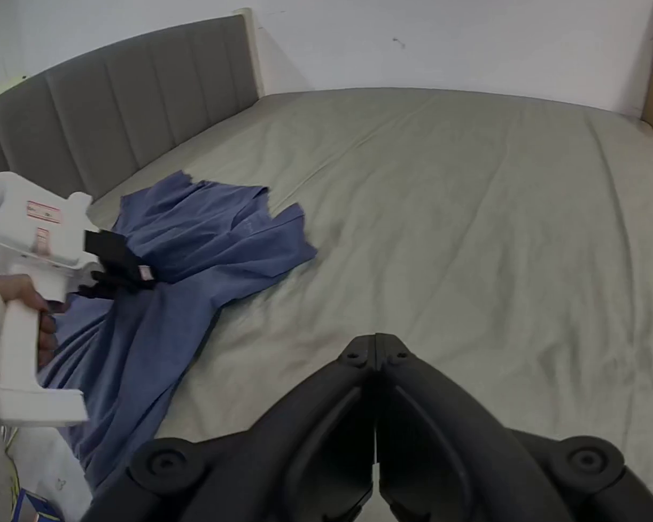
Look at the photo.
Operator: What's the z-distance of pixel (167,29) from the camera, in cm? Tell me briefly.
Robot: Somewhere near 64.4 cm.
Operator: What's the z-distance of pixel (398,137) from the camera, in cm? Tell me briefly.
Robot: Somewhere near 57.8 cm.
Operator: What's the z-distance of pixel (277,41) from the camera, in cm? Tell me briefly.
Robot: Somewhere near 96.3 cm.
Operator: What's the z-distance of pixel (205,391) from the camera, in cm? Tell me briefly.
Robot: Somewhere near 25.5 cm.
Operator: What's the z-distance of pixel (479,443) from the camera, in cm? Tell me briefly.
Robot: Somewhere near 5.3 cm.
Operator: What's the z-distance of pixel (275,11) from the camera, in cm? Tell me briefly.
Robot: Somewhere near 87.8 cm.
